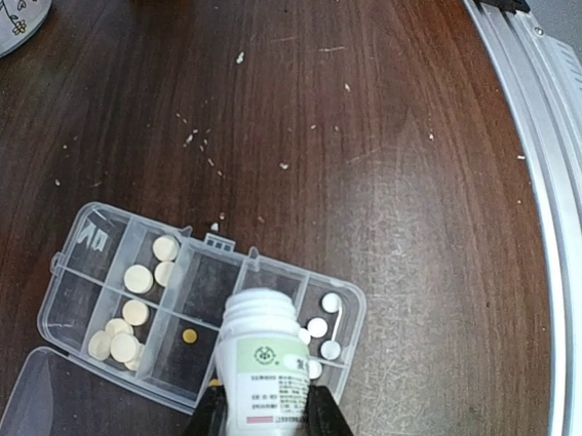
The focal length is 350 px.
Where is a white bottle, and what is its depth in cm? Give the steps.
Location: (261, 355)
Endpoints: (218, 374), (307, 368)
Span in pixels = √((307 − 218)² + (374 − 368)²) = 89 px
True span ≈ 2.4 cm
Depth = focal length × true span / span in pixels = 350 × 2.4 / 89 = 9.4 cm
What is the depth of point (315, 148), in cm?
16.8
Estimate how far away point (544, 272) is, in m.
0.15
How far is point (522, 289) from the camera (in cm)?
14.7
